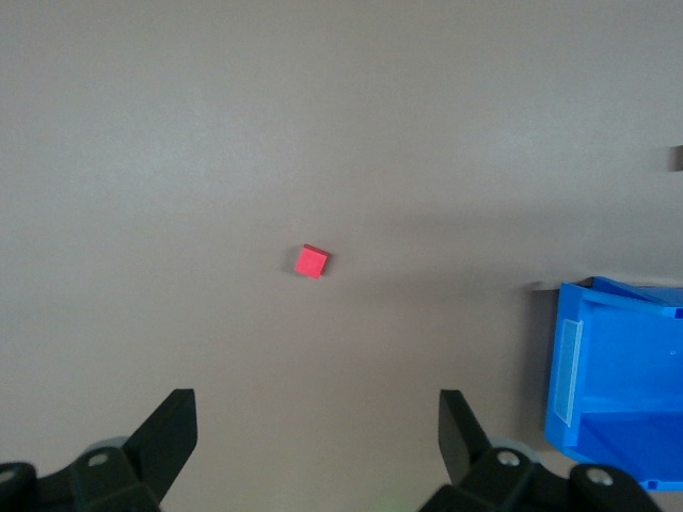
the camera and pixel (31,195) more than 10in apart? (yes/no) yes
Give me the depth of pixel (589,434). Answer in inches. Roughly 24.3in.
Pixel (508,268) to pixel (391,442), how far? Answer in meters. I'd say 0.327m.
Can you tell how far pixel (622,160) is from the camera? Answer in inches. Estimated at 23.1in.
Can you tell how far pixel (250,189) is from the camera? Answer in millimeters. Approximately 578mm.
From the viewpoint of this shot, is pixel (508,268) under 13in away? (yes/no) no
